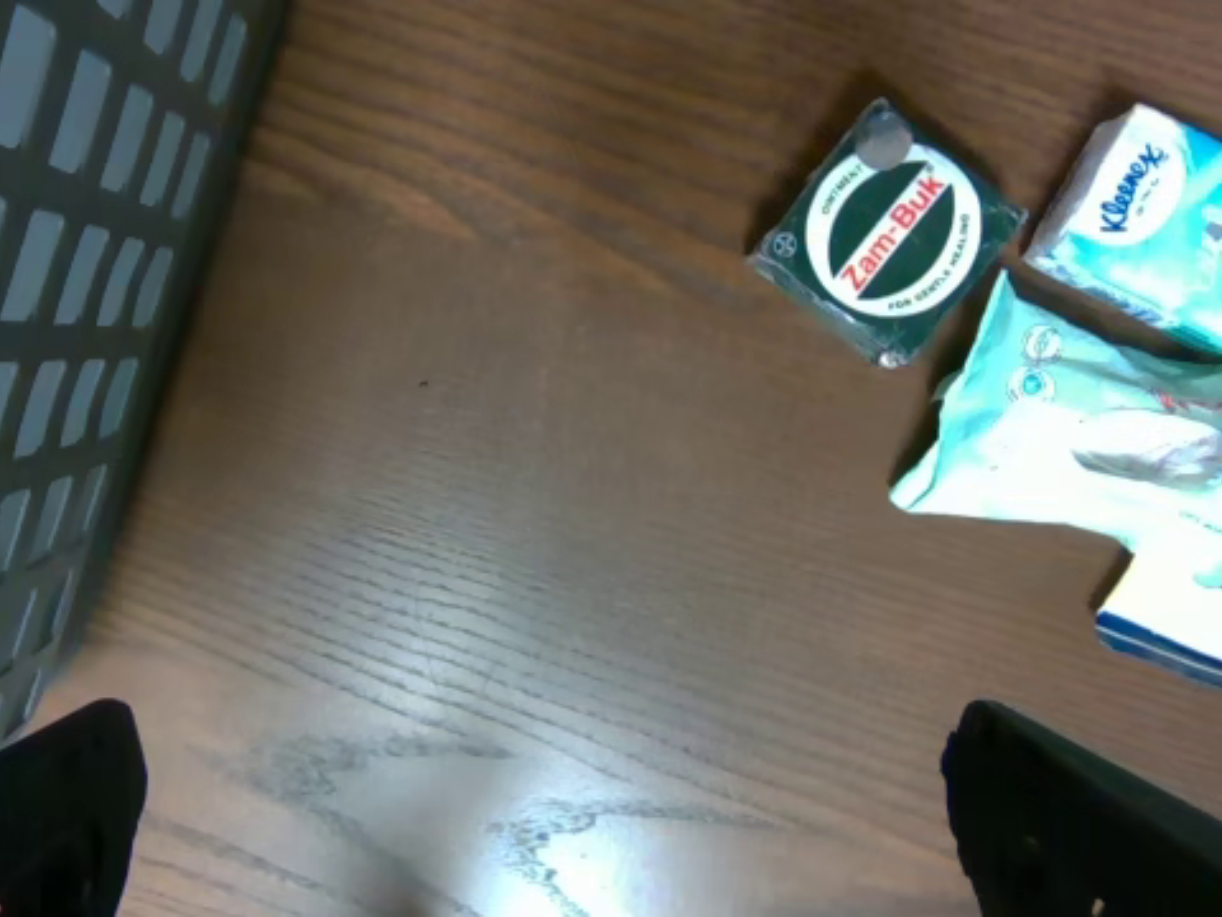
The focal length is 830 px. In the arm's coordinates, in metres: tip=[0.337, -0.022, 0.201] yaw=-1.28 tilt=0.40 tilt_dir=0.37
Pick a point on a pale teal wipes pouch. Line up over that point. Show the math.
Pale teal wipes pouch: at (1108, 441)
Where the gripper would land: (552, 516)
Gap right in the image ~ 0.176 m
Gap up in the image ~ 0.031 m
Image right, in the arm's axes = (cos(yaw), sin(yaw)) = (cos(-1.28), sin(-1.28)) = (0.287, -0.958)
Image up, in the arm's axes = (-sin(yaw), cos(yaw)) = (0.958, 0.287)
Move = gap right * image right + gap up * image up = 0.176 * (0.287, -0.958) + 0.031 * (0.958, 0.287) = (0.080, -0.160) m
Target = tip + move = (0.337, -0.022) + (0.080, -0.160) = (0.417, -0.182) m
Distance to move = sqrt(0.080**2 + (-0.160)**2) = 0.179 m
Already lined up (within 0.02 m)? 0.179 >= 0.02, so no
